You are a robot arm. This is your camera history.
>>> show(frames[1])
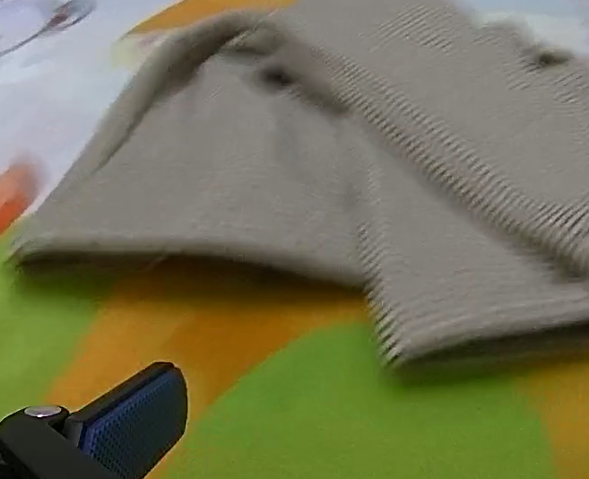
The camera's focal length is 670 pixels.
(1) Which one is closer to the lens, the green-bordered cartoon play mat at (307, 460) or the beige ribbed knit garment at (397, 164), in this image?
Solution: The green-bordered cartoon play mat
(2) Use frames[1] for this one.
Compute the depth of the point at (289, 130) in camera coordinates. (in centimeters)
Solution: 30.0 cm
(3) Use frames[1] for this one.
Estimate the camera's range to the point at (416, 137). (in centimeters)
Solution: 29.2 cm
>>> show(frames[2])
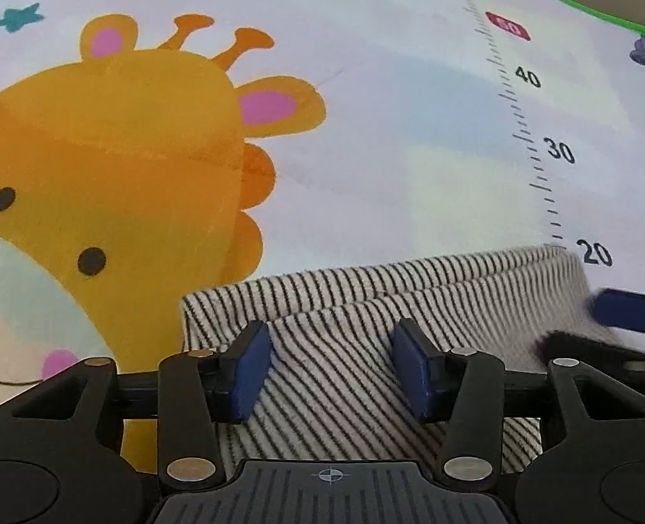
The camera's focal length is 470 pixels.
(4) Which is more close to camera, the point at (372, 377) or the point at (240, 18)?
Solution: The point at (372, 377)
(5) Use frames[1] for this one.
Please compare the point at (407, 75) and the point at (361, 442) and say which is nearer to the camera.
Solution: The point at (361, 442)
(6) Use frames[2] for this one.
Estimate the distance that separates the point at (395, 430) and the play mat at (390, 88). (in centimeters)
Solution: 24.6 cm
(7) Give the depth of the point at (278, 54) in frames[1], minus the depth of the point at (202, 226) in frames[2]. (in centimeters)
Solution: 15.9 cm
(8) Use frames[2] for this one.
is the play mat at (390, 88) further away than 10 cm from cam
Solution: Yep
